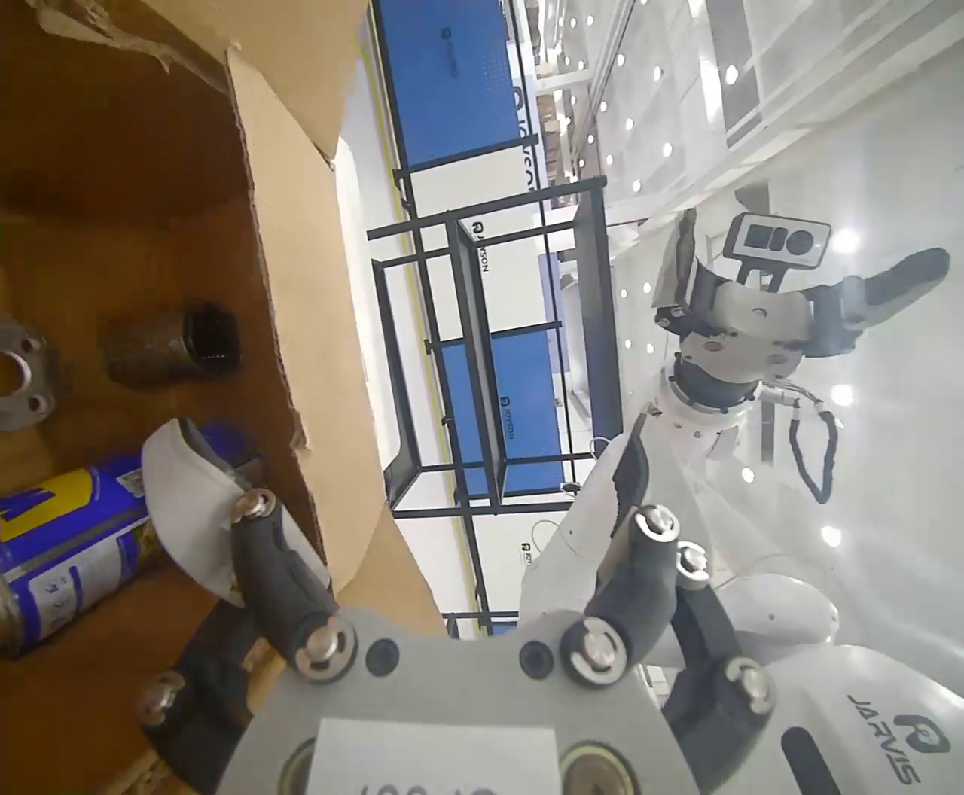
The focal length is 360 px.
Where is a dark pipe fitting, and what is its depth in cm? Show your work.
Pixel: (173, 348)
Edges: (106, 363), (240, 331)
Apparent span = √((240 - 106)² + (363 - 331)²) = 138 px
True span ≈ 7.6 cm
Depth = focal length · true span / apparent span = 360 · 7.6 / 138 = 19.8 cm
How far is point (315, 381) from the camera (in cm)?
13.8
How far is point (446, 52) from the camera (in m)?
2.407
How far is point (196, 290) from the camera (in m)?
0.233
